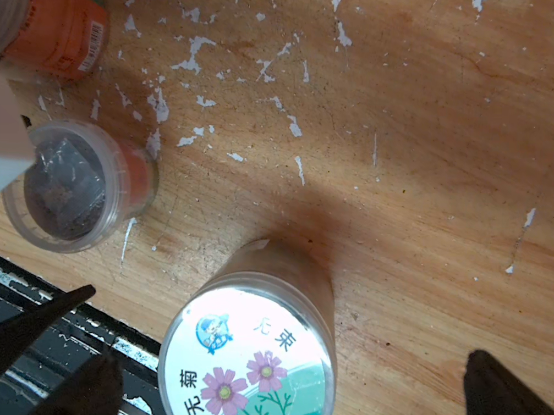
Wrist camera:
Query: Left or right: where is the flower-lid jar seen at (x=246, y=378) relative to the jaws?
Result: I'd say left.
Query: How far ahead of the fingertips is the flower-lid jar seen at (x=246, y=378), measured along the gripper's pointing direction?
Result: About 5 centimetres.
